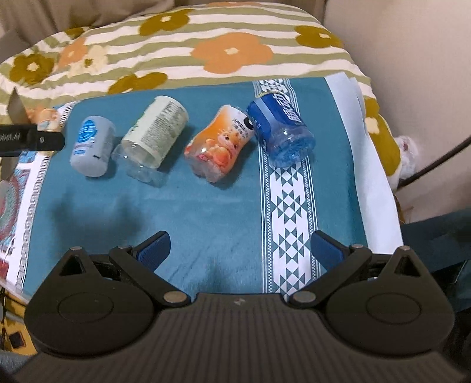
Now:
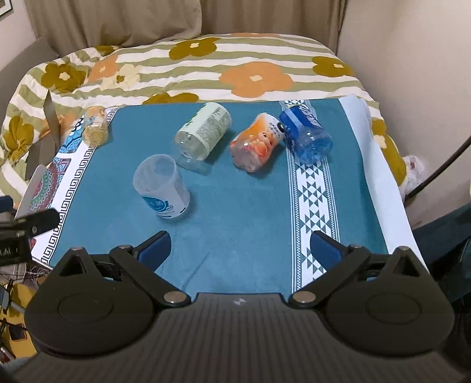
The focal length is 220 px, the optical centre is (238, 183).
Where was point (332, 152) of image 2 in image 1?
[315, 150]
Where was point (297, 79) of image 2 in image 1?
[277, 50]
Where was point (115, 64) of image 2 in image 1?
[83, 47]
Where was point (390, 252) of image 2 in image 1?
hidden
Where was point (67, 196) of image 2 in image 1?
[28, 214]
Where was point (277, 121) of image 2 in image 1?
[244, 116]
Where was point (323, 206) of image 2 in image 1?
[301, 222]
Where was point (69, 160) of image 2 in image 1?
[28, 171]
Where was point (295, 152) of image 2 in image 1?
[268, 153]
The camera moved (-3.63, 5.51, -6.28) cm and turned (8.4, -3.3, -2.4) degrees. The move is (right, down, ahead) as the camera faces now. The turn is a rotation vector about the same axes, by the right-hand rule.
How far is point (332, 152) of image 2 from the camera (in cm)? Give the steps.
Same point in image 1: (315, 150)
Lens distortion: too large to triangulate
Depth by eye: about 36.6 cm
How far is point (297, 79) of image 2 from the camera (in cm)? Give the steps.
Same point in image 1: (277, 50)
Lens distortion: too large to triangulate
Depth by eye: about 80.8 cm
